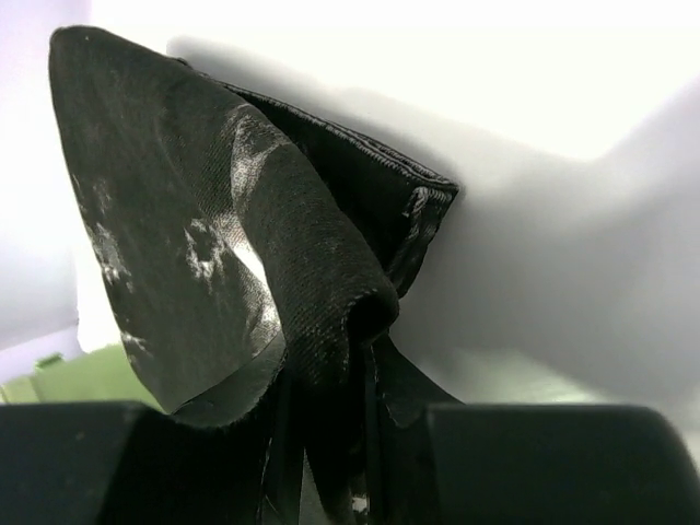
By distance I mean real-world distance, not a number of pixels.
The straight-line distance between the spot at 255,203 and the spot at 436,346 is 78 mm.
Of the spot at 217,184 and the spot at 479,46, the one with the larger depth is the spot at 217,184.
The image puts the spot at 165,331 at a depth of 236 mm.
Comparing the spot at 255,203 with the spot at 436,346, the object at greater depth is the spot at 436,346.
